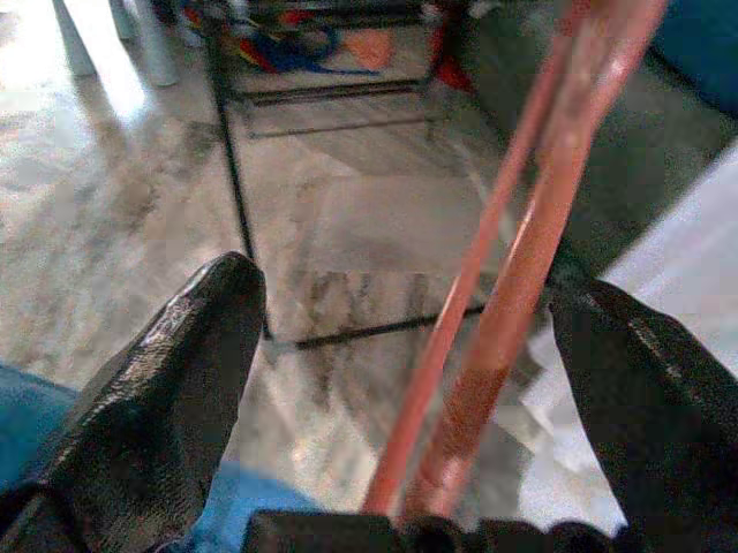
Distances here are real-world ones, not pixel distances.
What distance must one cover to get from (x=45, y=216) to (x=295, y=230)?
1.696 ft

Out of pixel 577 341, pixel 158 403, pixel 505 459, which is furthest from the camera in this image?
pixel 505 459

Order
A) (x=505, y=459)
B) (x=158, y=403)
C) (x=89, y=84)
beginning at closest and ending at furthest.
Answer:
(x=158, y=403)
(x=505, y=459)
(x=89, y=84)

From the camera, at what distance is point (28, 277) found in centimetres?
88.6

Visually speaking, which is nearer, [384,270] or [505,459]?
[505,459]

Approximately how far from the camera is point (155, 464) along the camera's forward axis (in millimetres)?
61

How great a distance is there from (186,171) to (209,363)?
1.117 meters

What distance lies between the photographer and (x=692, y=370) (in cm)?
6.8

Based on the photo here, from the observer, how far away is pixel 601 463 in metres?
0.085

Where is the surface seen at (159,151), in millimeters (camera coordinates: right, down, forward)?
(-499, -287, 1115)

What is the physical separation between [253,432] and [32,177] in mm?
773

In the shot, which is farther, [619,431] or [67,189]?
[67,189]

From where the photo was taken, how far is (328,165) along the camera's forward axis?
113.3 centimetres

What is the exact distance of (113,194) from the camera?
102.3 centimetres

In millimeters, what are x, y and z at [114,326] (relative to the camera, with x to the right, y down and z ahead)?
(-457, 98, 841)

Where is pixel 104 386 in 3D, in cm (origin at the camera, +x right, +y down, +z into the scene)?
(-3.5, 1.5, 6.1)

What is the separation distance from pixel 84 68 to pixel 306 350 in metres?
1.060

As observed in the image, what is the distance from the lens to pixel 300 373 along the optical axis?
2.687ft

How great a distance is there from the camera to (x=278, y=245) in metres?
0.977

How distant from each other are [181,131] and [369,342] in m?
0.732

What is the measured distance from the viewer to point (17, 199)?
3.255 ft

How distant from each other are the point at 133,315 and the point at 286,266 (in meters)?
0.294
